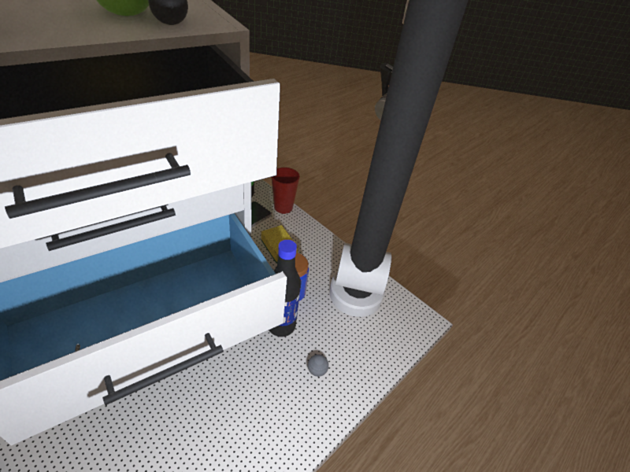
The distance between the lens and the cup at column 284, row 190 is 1.020 m.
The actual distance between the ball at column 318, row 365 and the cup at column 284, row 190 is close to 0.456 m.
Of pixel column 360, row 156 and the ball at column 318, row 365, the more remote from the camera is pixel column 360, row 156.
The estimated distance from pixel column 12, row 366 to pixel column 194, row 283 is 0.273 m.
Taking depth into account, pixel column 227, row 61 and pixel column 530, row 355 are 1.631 m apart.
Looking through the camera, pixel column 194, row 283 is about 0.704 m away.
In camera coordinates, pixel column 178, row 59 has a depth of 0.539 m.
